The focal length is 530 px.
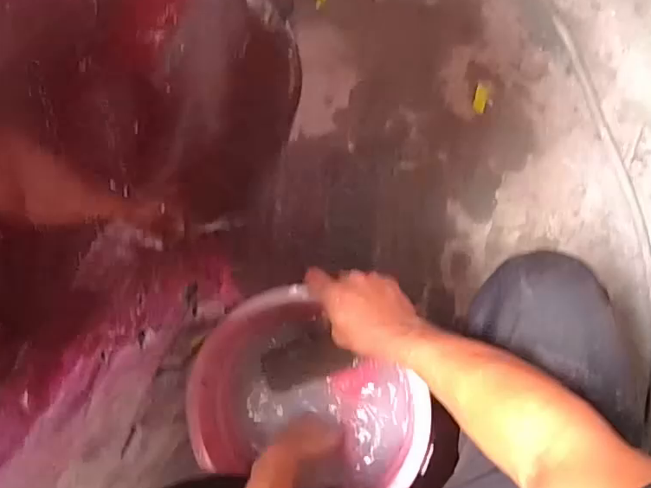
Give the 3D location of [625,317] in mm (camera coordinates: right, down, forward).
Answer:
(453, 91, 709)

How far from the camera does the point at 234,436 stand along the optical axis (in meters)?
0.631

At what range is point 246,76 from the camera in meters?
0.504

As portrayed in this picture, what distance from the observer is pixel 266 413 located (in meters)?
0.635

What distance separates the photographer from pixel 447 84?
84.6 cm

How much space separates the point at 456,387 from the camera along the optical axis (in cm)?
39.3

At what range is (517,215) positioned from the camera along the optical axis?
2.540 ft

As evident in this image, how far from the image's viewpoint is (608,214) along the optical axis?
755mm

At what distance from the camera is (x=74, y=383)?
0.375 m

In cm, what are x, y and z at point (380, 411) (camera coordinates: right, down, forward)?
(6.7, 19.9, 61.0)

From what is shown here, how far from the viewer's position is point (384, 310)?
51.6 cm

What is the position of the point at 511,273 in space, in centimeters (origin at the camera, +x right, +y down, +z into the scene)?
(17.0, 2.3, 46.8)

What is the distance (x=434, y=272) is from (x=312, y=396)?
10.56 inches
